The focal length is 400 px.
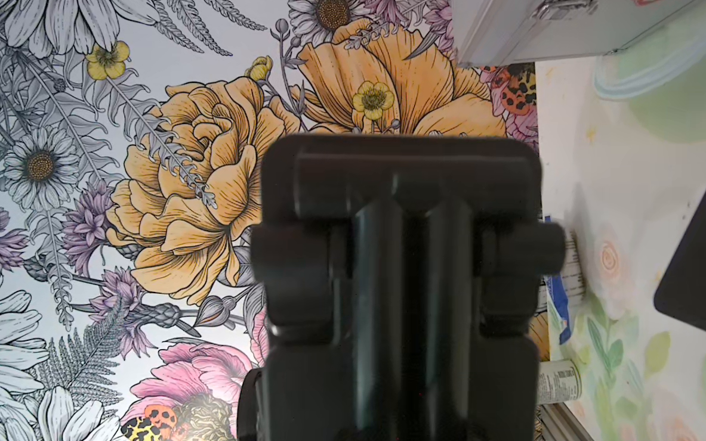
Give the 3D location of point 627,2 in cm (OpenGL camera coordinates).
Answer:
(18.3, 13.6, -24.1)

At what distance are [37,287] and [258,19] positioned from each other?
0.547 meters

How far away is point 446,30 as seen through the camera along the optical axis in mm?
616

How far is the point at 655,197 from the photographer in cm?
32.1

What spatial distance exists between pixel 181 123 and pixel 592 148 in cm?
60.2

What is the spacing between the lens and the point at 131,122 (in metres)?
0.690

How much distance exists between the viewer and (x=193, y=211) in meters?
0.697

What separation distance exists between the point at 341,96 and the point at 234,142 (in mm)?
185

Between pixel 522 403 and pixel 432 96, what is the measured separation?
1.947 ft

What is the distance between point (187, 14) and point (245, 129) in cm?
18.4

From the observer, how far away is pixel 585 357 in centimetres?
48.2

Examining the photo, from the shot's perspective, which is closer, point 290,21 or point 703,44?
point 703,44

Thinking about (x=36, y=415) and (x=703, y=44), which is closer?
(x=703, y=44)

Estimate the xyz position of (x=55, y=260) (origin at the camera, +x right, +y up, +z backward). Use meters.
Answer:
(-0.478, -0.059, -0.734)

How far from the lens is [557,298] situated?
460mm

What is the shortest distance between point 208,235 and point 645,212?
620 millimetres

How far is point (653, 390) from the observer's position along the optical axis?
1.151 ft

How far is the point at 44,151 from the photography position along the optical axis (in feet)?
2.335

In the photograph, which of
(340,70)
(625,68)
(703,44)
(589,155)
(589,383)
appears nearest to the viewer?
(703,44)

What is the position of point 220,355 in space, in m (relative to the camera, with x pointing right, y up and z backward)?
(-0.218, -0.213, -0.726)

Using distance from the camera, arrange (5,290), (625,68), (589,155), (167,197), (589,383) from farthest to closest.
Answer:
(5,290), (167,197), (589,383), (589,155), (625,68)

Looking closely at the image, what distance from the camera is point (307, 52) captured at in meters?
0.646

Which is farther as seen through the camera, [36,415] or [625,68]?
[36,415]
